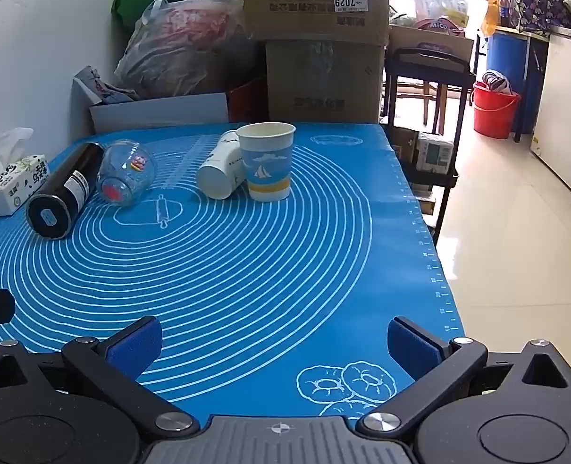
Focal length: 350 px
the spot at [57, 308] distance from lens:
29.0 cm
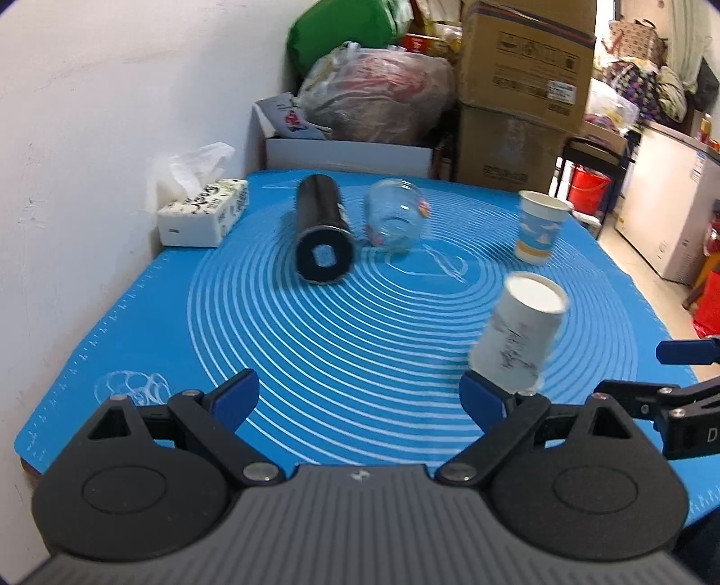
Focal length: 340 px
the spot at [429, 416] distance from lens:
22.8 cm
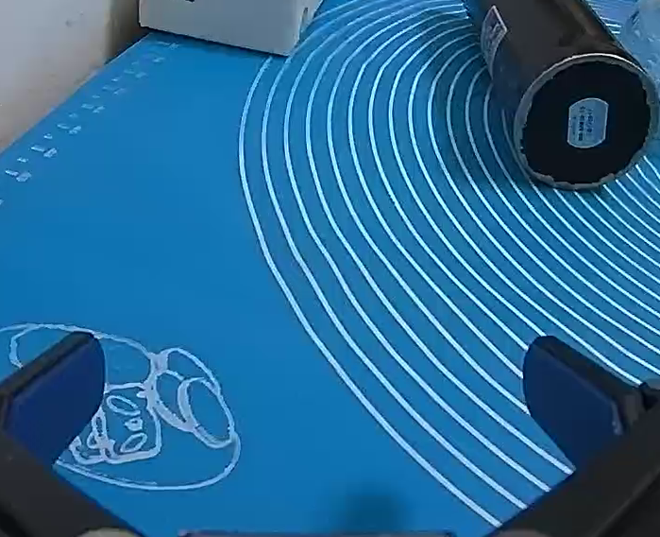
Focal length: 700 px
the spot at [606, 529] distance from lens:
6.7 cm
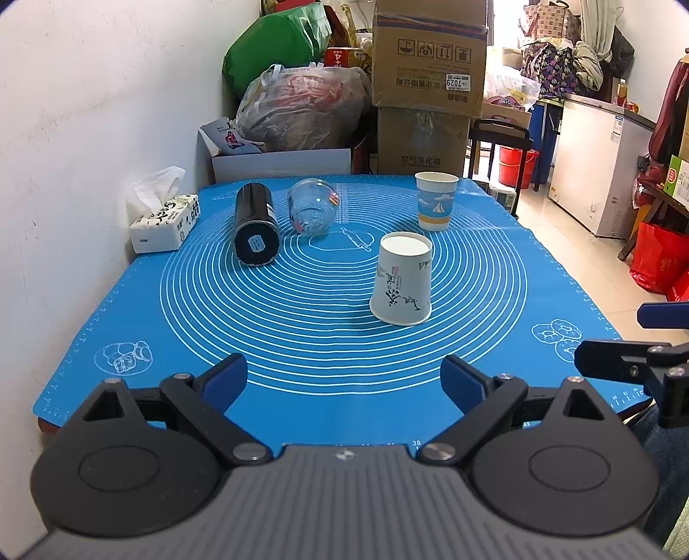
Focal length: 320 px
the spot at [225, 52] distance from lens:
77.2 cm
